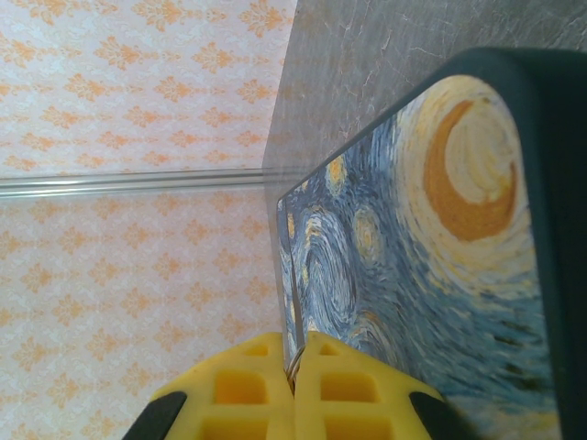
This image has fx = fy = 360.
Depth estimate for the spot at pixel (106, 305), please.
70 centimeters
Please identify which of the spot at pixel (284, 162) and the spot at pixel (51, 361) is nearest the camera.
The spot at pixel (284, 162)
Kindly provide the distance between the spot at pixel (223, 108) and the spot at pixel (51, 361).
56 centimeters
How far do you reckon the spot at pixel (284, 162) is from the spot at pixel (311, 228)?
42 centimeters
Which object has the greater depth, the spot at pixel (223, 108) or the spot at pixel (177, 290)?
The spot at pixel (177, 290)
